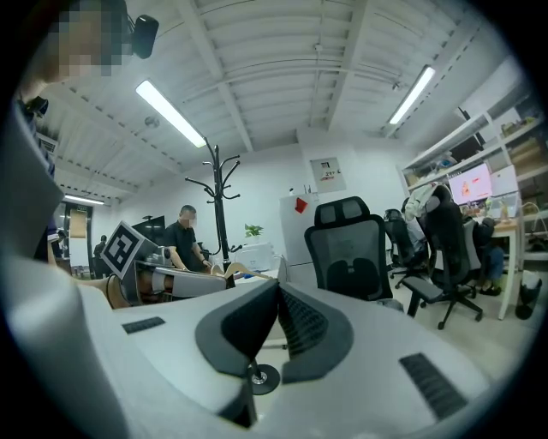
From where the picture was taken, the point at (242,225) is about 82.8 inches away.
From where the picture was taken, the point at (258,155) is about 88.1 inches away.
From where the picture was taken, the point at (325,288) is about 27.7 inches away.
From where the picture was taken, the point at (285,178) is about 83.3 inches away.
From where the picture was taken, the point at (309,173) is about 74.8 inches away.
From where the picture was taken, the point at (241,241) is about 81.7 inches away.
